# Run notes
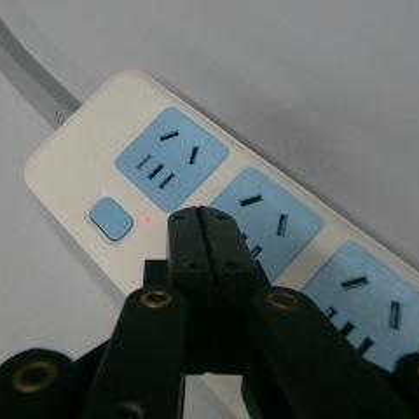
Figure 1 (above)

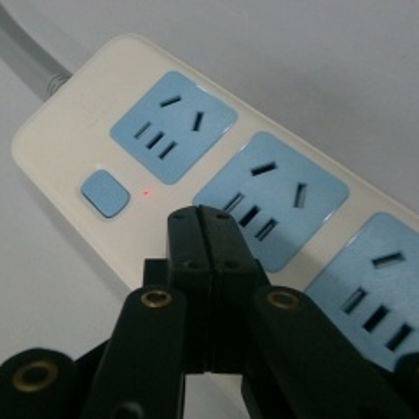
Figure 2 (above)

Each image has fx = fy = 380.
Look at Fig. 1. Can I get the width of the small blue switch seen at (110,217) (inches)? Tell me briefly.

Looks like 0.4 inches.

